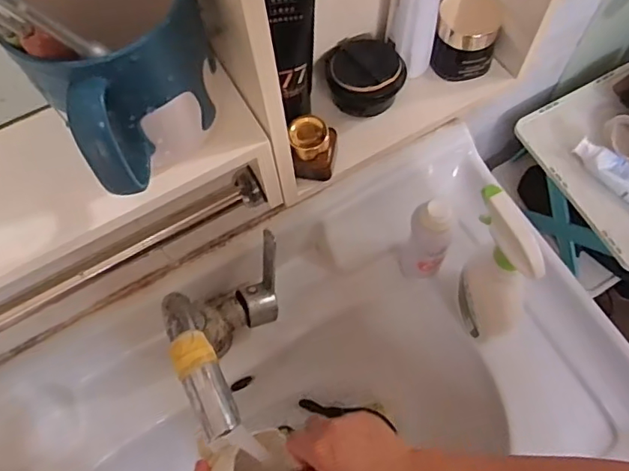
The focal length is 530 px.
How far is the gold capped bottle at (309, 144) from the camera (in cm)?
39.7
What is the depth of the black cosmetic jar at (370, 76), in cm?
42.5
